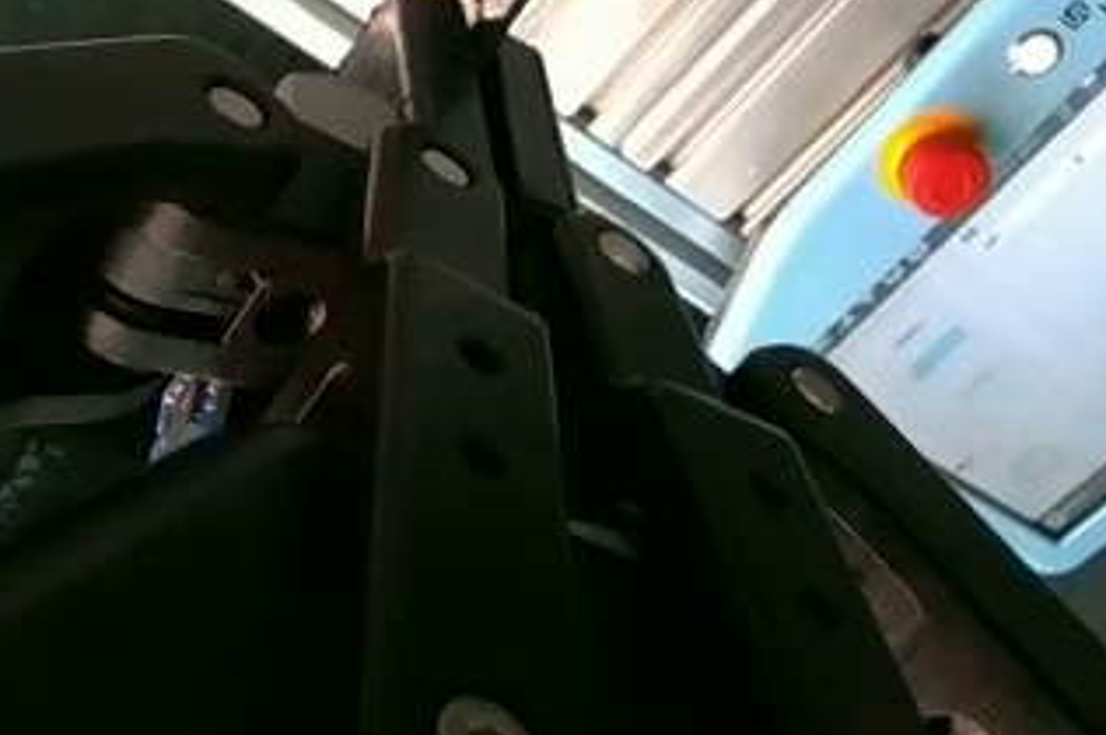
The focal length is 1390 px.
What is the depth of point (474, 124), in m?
0.140
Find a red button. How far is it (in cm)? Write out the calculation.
Pixel: (943, 173)
Edge pixels: (911, 197), (981, 151)
Apparent size = sqrt((981 - 911)^2 + (197 - 151)^2) = 84 px
Real size: about 2.8 cm
Depth = focal length * real size / apparent size = 1390 * 2.8 / 84 = 46.3 cm
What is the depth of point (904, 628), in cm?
10.8
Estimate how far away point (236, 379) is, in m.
0.113
